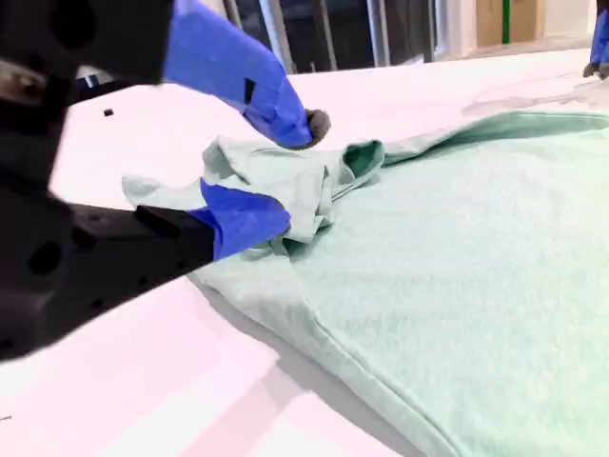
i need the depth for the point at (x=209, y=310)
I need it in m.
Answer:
0.17 m
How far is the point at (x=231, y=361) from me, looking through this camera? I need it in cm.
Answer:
15 cm
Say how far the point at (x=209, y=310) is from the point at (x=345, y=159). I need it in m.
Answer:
0.15 m
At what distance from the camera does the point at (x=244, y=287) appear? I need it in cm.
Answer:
17 cm
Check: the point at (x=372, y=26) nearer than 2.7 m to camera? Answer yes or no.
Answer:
yes
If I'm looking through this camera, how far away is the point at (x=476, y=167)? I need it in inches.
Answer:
10 in
